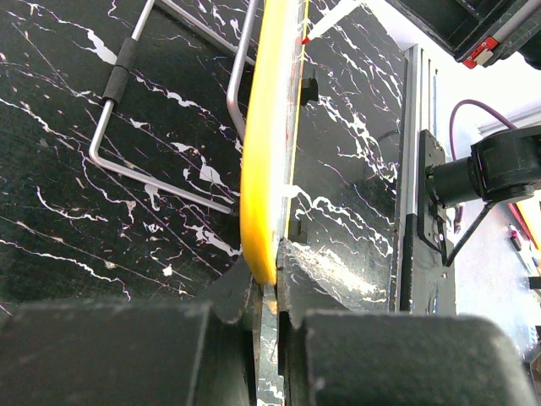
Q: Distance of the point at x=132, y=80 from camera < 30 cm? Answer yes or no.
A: yes
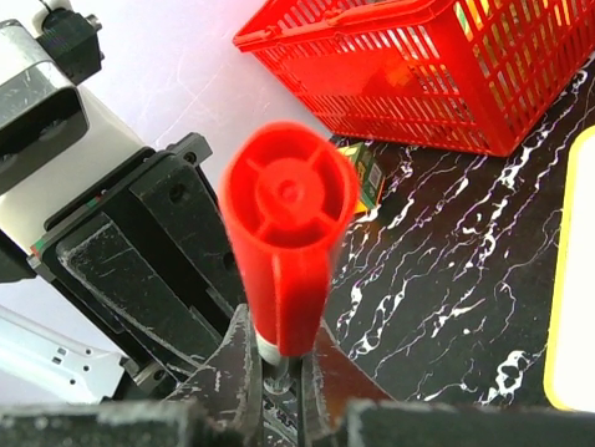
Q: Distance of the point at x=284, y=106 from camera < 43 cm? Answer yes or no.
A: no
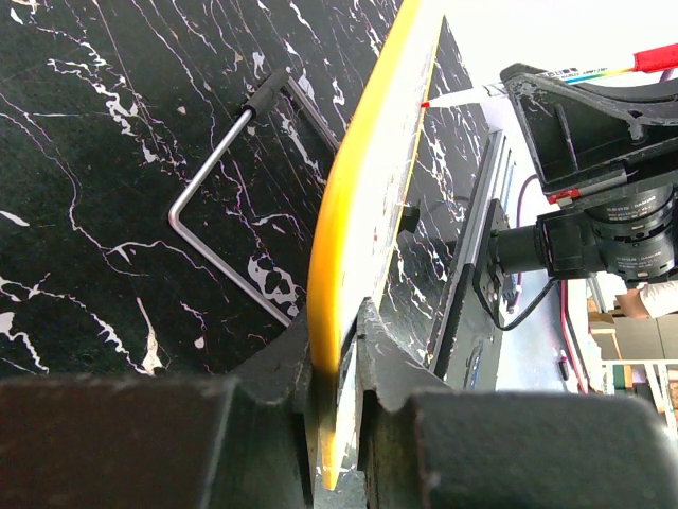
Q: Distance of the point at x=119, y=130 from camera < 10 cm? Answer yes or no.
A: no
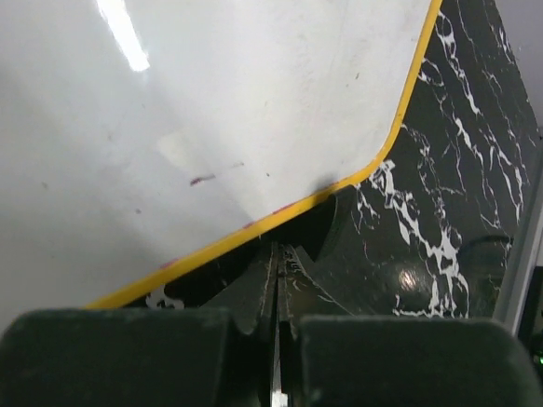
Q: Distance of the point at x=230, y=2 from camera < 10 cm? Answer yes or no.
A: yes
